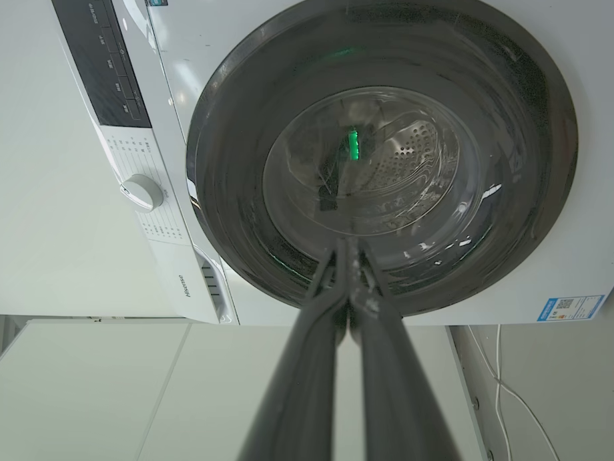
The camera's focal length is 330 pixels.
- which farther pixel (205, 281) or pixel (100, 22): Pixel (205, 281)
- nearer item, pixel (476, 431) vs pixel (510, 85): Pixel (510, 85)
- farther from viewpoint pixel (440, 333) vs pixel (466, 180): Pixel (440, 333)
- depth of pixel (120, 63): 42.9 centimetres
